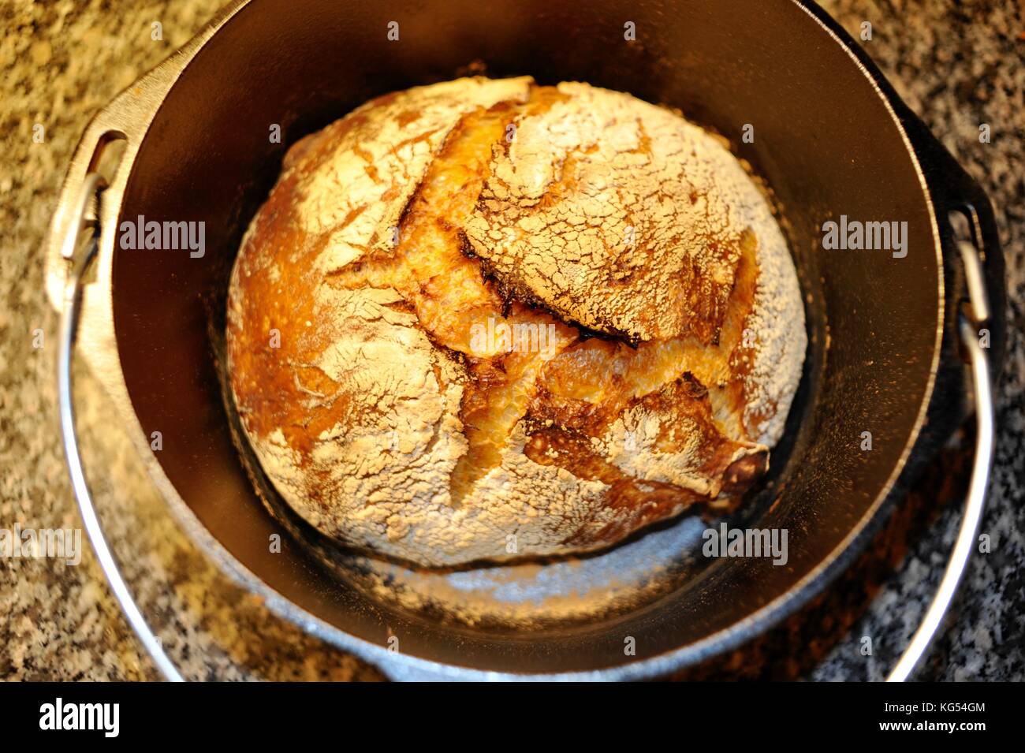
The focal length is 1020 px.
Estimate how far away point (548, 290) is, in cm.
34.8
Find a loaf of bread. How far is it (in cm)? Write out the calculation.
Location: (511, 324)
Edges: (228, 344), (802, 303)
Apparent size = √((802 − 228)² + (344 − 303)²) = 575 px
Actual size ≈ 20.5 cm
Distance = focal length × actual size ÷ apparent size = 1020 × 20.5 ÷ 575 = 36.4 cm
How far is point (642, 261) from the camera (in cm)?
35.3
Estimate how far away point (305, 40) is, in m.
0.39
